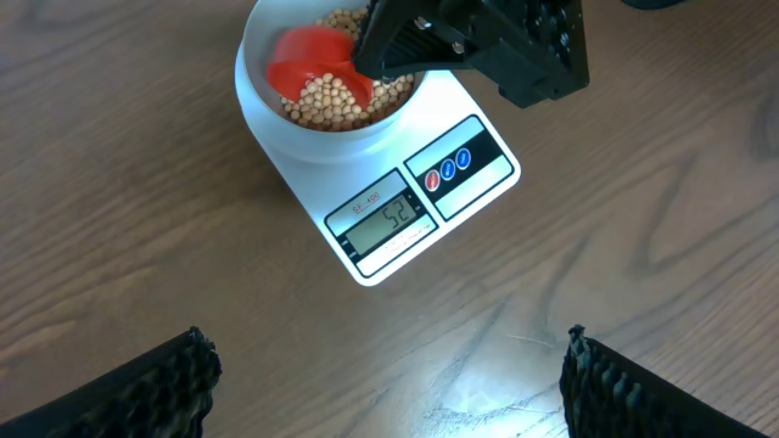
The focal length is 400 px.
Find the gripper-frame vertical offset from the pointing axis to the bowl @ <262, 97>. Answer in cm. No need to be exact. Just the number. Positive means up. 3
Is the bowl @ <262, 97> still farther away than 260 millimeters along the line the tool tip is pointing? Nope
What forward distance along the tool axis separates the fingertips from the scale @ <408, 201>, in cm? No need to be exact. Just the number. 20
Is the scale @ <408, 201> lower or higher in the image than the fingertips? Higher
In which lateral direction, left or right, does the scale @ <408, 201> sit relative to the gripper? right
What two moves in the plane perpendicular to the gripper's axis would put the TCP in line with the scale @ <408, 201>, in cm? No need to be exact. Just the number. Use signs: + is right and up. (1, -5)
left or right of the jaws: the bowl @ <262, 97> left
